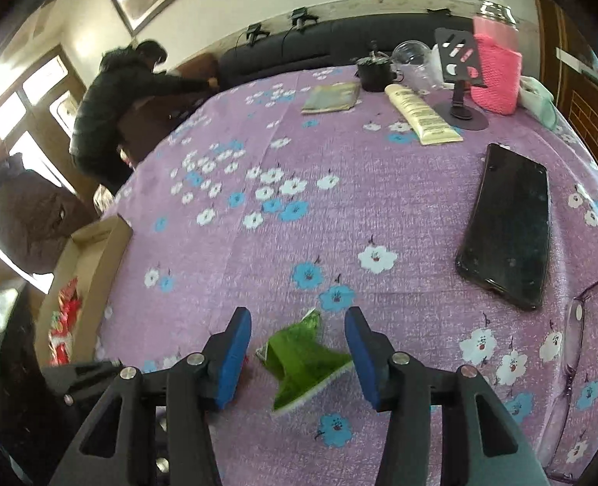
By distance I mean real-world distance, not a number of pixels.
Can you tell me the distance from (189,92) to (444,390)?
1.572 meters

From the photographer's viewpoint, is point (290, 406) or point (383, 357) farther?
point (290, 406)

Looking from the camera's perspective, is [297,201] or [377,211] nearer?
[377,211]

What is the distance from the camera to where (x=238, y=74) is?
1252 millimetres

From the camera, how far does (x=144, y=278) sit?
0.766ft

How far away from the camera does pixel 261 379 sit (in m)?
0.138

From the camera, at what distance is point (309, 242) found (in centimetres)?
19.0

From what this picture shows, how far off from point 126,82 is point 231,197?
1.207 meters

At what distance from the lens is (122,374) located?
0.187ft

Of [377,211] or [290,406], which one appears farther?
[377,211]

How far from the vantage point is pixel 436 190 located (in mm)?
178

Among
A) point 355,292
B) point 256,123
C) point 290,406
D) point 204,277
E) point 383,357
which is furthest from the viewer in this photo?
point 256,123

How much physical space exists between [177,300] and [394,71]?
0.452 metres

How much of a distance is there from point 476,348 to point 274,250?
0.168 metres

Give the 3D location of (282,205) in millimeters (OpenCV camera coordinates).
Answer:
(-15, -35, 222)

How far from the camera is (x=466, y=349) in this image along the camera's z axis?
0.108 meters

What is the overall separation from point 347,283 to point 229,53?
68.52 inches

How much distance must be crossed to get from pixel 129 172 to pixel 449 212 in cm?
147.9

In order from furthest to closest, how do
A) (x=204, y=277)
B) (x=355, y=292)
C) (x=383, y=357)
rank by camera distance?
(x=204, y=277)
(x=355, y=292)
(x=383, y=357)

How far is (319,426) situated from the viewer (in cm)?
11.1

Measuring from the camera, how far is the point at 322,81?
40.2 centimetres

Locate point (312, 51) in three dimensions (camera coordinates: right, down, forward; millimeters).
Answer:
(78, -1070, 1010)

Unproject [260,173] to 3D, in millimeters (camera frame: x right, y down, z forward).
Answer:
(-44, -80, 263)
